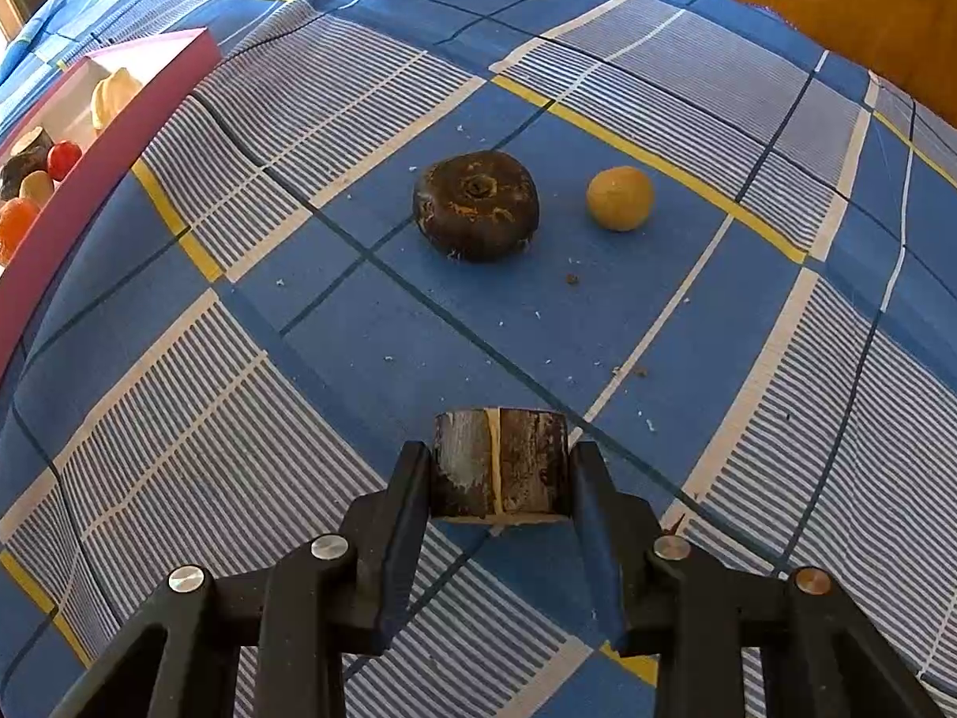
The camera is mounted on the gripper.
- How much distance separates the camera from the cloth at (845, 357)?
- ~14.8 cm
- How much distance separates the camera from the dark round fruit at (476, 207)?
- ~15.3 cm
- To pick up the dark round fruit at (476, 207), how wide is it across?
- ~4.2 cm
